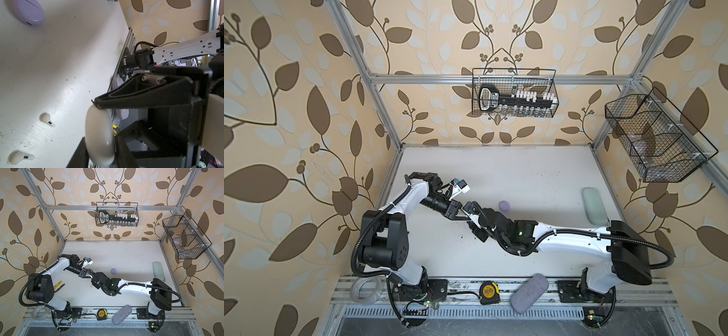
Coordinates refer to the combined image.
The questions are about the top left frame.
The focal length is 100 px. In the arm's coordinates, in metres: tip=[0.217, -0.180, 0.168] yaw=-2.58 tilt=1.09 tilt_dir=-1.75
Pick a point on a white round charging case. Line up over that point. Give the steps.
White round charging case: pixel (100, 139)
Going straight down, the gripper lands at: (32, 128)
Gap right in the image ≈ -0.021 m, after correcting for the viewing angle (in raw pixels, the point is right of the landing spot)
Gap up in the image ≈ 0.008 m, after correcting for the viewing angle (in raw pixels, the point is below the landing spot)
Image right, in the arm's axes = (cos(yaw), sin(yaw)) = (cos(-2.58), sin(-2.58)) = (-0.846, -0.533)
Image up, in the arm's axes = (-sin(yaw), cos(yaw)) = (0.533, -0.846)
Move = gap right × image right + gap up × image up = -0.021 × (-0.846, -0.533) + 0.008 × (0.533, -0.846) = (0.022, 0.004) m
Target = tip + move = (0.217, -0.180) + (0.022, 0.004) = (0.239, -0.176) m
Distance to move = √(0.022² + 0.004²) = 0.022 m
Already lined up (within 0.02 m)? 0.022 ≥ 0.02, so no
